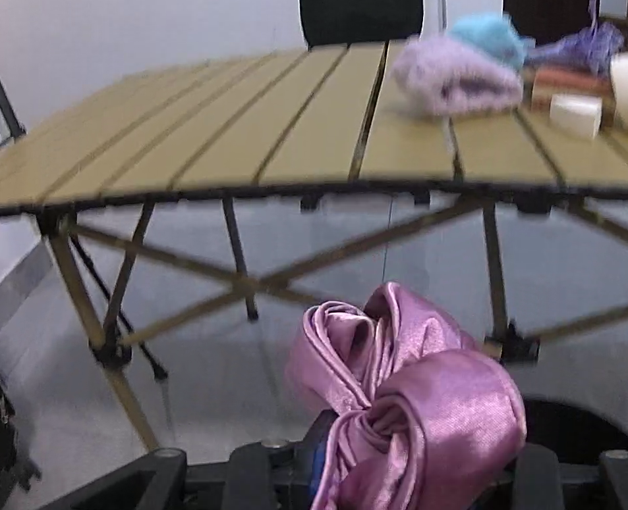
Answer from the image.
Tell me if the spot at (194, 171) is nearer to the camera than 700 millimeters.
yes

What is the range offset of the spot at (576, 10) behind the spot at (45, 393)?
2500 millimeters farther.

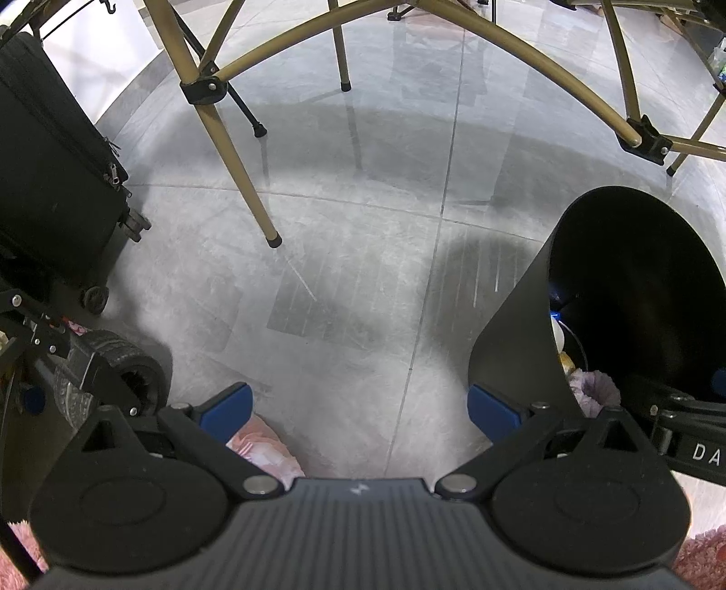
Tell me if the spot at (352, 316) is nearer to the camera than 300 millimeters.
no

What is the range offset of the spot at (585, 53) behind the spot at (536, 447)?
648 millimeters farther.

